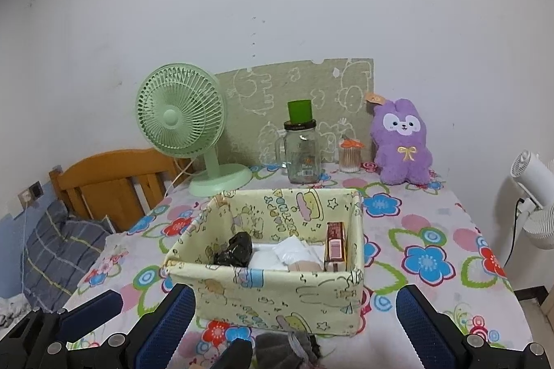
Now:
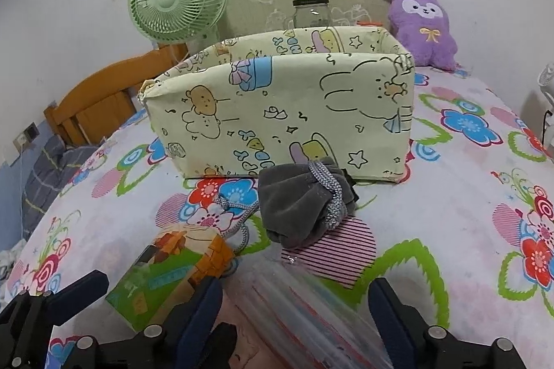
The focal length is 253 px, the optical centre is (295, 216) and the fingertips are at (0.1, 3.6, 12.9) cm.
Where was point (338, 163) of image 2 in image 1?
[310, 328]
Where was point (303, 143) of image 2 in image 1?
[285, 316]
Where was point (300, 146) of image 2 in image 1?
[284, 318]
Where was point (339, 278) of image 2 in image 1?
out of view
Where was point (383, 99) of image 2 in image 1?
[339, 298]
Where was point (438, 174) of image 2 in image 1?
[387, 324]
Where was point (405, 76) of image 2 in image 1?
[355, 286]
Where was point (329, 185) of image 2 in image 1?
[300, 354]
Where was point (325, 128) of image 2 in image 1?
[300, 310]
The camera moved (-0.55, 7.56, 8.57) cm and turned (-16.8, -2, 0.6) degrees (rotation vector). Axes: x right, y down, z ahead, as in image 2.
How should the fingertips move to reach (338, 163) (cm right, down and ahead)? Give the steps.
Same point in image 1: (310, 328)
Lens distortion: too large to triangulate
Estimated depth ≈ 17.3 cm
Right of the camera ≈ 3.1 cm
Down from the camera ≈ -3.7 cm
From the fingertips = (right, down, depth) - fingertips = (3.1, -3.7, 17.3) - (0.1, 3.6, 12.9) = (3.0, -7.3, 4.4) cm
Between the fingers? no
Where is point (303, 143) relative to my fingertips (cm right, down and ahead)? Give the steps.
Same point in image 1: (285, 316)
Lens distortion: too large to triangulate
Estimated depth ≈ 16.6 cm
Right of the camera = (x - centre x) × depth / focal length = (303 - 295) × 16.6 / 253 = 0.5 cm
Down from the camera = (y - centre y) × depth / focal length = (143 - 216) × 16.6 / 253 = -4.8 cm
From the fingertips = (right, down, depth) - fingertips = (0.5, -4.8, 16.6) - (0.1, 3.6, 12.9) = (0.4, -8.4, 3.7) cm
Between the fingers? no
